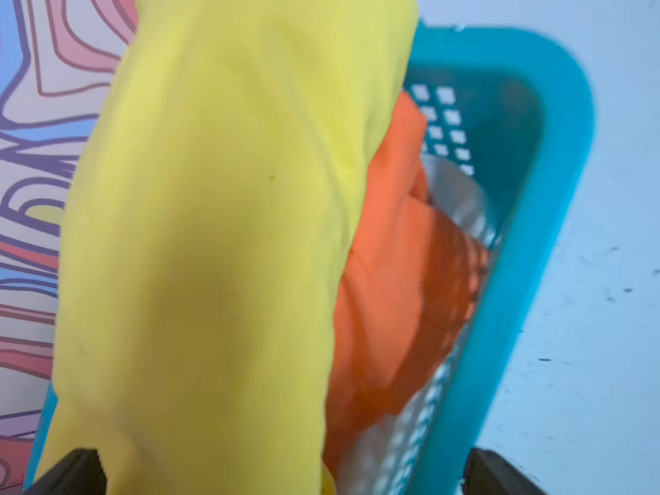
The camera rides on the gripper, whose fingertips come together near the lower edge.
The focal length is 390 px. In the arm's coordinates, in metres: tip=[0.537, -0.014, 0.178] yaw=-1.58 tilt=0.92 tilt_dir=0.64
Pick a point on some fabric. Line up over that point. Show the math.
Fabric: at (414, 269)
Spot straight below the gripper: (404, 422)
Gap right in the picture ≈ 0.011 m
Gap up in the picture ≈ 0.056 m
Picture right, in the arm's axes = (cos(yaw), sin(yaw)) = (cos(-1.58), sin(-1.58)) = (-0.009, -1.000)
Picture up, in the arm's axes = (-sin(yaw), cos(yaw)) = (1.000, -0.009)
Move = gap right · picture right + gap up · picture up = 0.011 · (-0.009, -1.000) + 0.056 · (1.000, -0.009) = (0.056, -0.012) m
Target = tip + move = (0.537, -0.014) + (0.056, -0.012) = (0.593, -0.026) m
Length of the move = √(0.056² + (-0.012)²) = 0.057 m
Lined up to begin with (within 0.02 m)? 0.057 ≥ 0.02, so no
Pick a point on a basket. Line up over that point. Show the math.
Basket: at (499, 88)
Spot straight below the gripper: (404, 422)
Gap right in the picture ≈ 0.050 m
Gap up in the picture ≈ 0.109 m
Picture right, in the arm's axes = (cos(yaw), sin(yaw)) = (cos(-1.58), sin(-1.58)) = (-0.009, -1.000)
Picture up, in the arm's axes = (-sin(yaw), cos(yaw)) = (1.000, -0.009)
Move = gap right · picture right + gap up · picture up = 0.050 · (-0.009, -1.000) + 0.109 · (1.000, -0.009) = (0.109, -0.051) m
Target = tip + move = (0.537, -0.014) + (0.109, -0.051) = (0.646, -0.065) m
Length of the move = √(0.109² + (-0.051)²) = 0.120 m
Lined up to begin with (within 0.02 m)? 0.120 ≥ 0.02, so no
